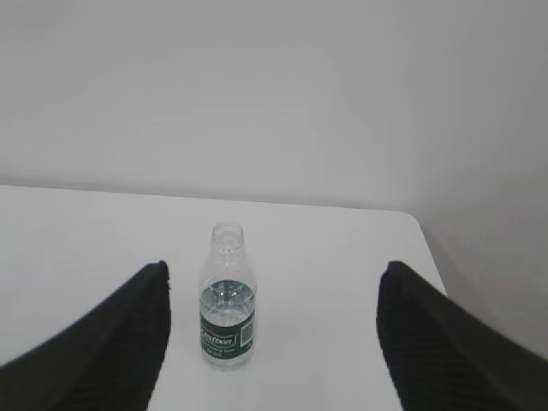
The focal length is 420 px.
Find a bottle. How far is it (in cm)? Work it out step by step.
Position in the image: (227, 278)
Edges: (199, 295), (254, 295)
Apparent size = 254 − 199 = 55 px
True size ≈ 5.3 cm
Distance from the camera = focal length × true size ÷ apparent size = 420 × 5.3 ÷ 55 = 40.5 cm
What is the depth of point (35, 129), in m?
0.67
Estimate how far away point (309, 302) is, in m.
0.53
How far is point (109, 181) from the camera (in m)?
0.72
